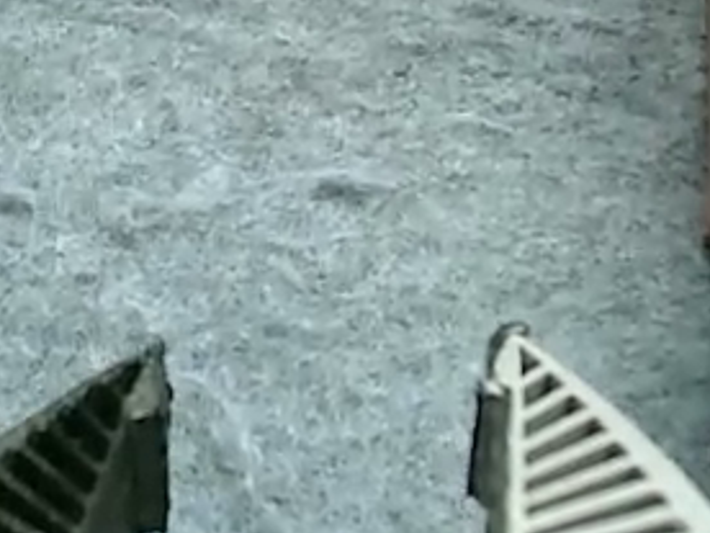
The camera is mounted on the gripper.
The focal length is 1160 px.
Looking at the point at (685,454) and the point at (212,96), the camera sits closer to the point at (685,454).
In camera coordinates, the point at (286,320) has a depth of 19 centimetres.
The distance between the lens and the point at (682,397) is 18 centimetres.
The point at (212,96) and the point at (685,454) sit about 10 centimetres from each other.
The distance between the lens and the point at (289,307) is 19 centimetres.
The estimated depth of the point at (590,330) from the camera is 18 centimetres.
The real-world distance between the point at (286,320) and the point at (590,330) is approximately 5 centimetres.
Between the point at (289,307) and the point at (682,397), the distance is 6 centimetres.
